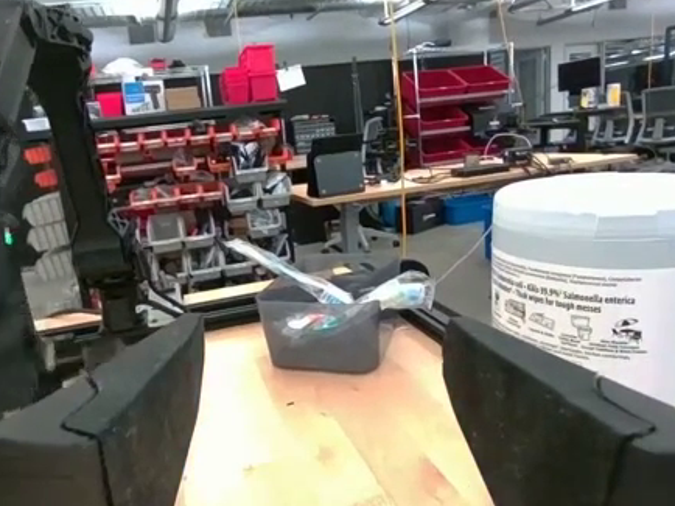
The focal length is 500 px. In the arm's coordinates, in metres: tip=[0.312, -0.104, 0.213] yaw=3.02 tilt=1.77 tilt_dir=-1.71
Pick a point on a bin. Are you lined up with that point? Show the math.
Bin: at (319, 330)
Where the gripper would land, going straight down: below the picture
Offset right in the picture ≈ 0.026 m
Offset up in the picture ≈ 0.413 m
Picture right, in the arm's axes = (cos(yaw), sin(yaw)) = (cos(3.02), sin(3.02)) = (-0.993, 0.121)
Picture up, in the arm's axes = (-sin(yaw), cos(yaw)) = (-0.121, -0.993)
Move = offset right × picture right + offset up × picture up = 0.026 × (-0.993, 0.121) + 0.413 × (-0.121, -0.993) = (-0.076, -0.407) m
Goal = tip + move = (0.312, -0.104) + (-0.076, -0.407) = (0.236, -0.511) m
Length of the move = √((-0.076)² + (-0.407)²) = 0.414 m
Lined up (within 0.02 m)? 0.414 ≥ 0.02, so no
